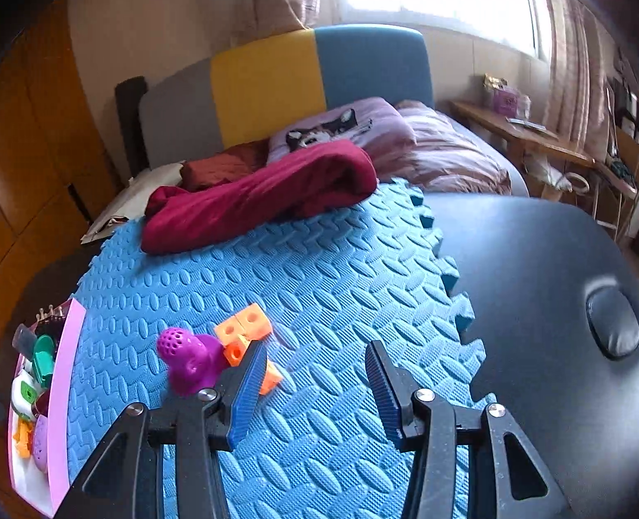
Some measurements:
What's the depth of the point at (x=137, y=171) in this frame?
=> 904mm.
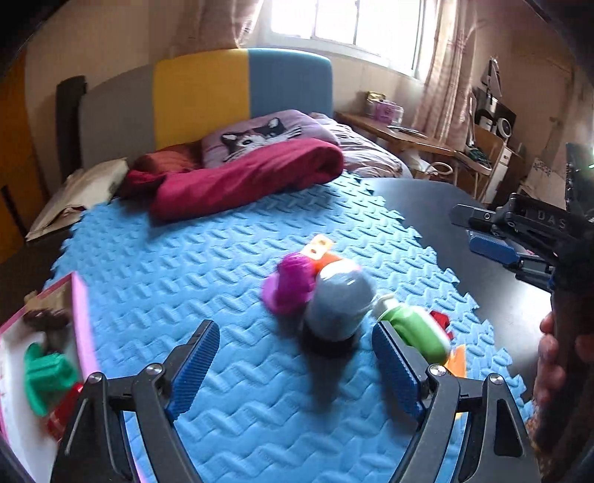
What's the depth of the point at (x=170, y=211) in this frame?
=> 268mm.
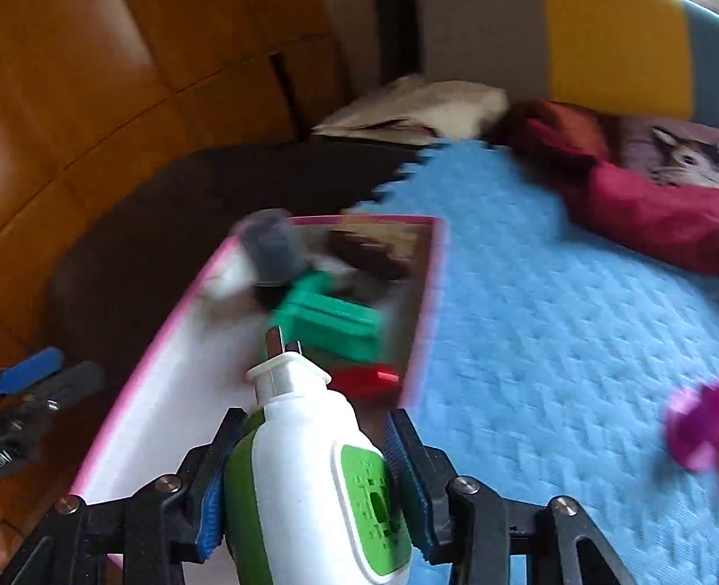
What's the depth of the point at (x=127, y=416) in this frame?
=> 201mm.
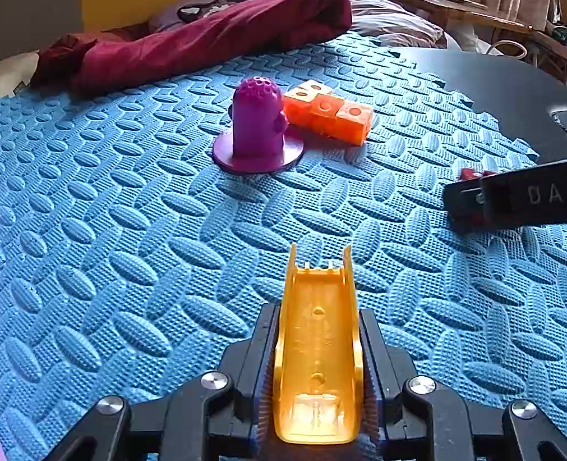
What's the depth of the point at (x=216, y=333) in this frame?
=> 130mm.
